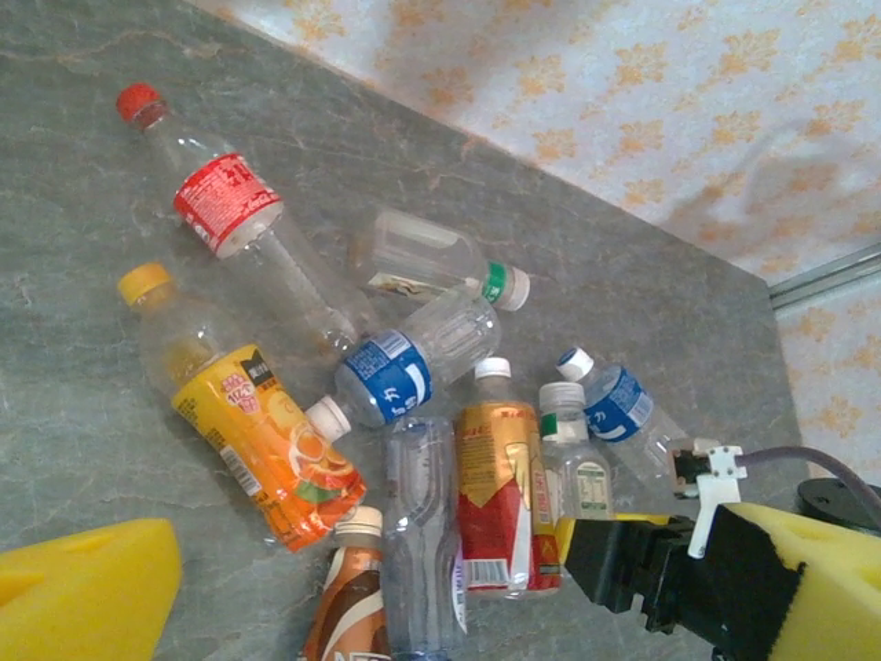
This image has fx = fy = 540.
Prompt: Are the fingers to the right of the blue-labelled bottle seen at 405,364?
A: Yes
B: No
Response: A

Prompt: The orange-capped bottle seen at 215,378 is where the blue-labelled bottle seen at 405,364 has to end up. Which way does it move, left or right?
A: right
B: left
Response: B

Prompt: Is the white cap seen at 325,413 too far for the gripper's fingertips, given they can travel 100 mm at most?
A: Yes
B: No
Response: A

